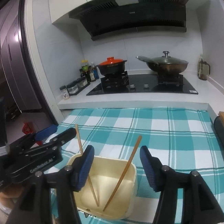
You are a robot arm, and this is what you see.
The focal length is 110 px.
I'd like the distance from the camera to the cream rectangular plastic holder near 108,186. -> 25.3 cm
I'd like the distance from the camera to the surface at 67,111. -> 79.3 cm
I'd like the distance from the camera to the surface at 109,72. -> 74.8 cm
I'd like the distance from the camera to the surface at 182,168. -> 23.3 cm
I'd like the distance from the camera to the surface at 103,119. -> 54.5 cm
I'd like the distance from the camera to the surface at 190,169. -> 22.0 cm
